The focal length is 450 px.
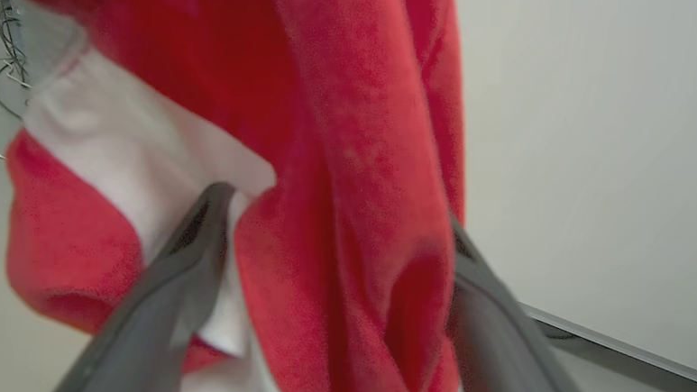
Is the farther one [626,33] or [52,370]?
[52,370]

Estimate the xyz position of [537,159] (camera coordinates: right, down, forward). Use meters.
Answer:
(0.257, -0.050, 0.612)

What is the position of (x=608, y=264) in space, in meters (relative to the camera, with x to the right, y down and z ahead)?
(0.362, 0.096, 0.634)

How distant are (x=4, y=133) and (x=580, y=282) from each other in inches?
54.90

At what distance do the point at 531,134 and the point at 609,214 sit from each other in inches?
5.79

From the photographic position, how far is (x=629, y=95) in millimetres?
527

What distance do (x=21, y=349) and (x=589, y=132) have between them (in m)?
0.86

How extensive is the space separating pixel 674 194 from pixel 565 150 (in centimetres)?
13.5

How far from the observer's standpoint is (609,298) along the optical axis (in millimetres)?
656

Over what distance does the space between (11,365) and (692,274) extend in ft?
3.12

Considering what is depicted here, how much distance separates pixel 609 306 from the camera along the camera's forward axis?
66.2 cm

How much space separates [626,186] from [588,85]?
5.64 inches

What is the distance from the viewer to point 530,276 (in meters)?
0.70

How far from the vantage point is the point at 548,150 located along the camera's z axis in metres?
0.60

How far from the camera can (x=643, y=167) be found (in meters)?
0.56

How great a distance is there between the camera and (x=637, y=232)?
0.60m

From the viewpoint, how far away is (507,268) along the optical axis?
2.323 feet

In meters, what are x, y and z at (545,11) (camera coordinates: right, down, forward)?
(0.235, -0.221, 0.526)

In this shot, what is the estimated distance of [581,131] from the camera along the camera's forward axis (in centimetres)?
57.0
